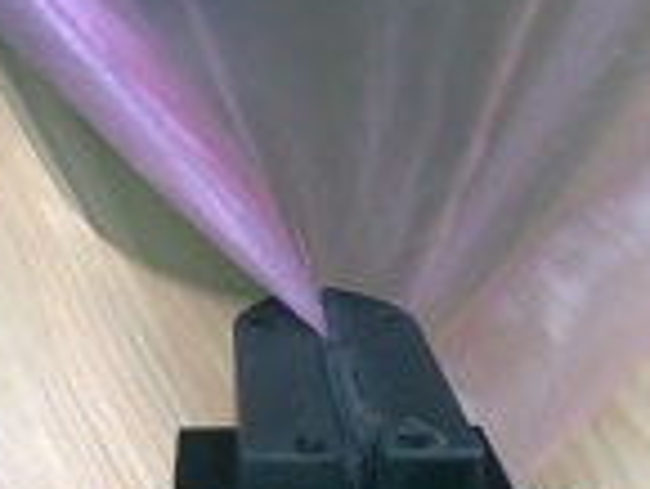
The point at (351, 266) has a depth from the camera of 5.1 inches.
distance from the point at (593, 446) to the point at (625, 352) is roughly 0.8 inches
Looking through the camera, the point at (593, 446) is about 7.1 inches away.
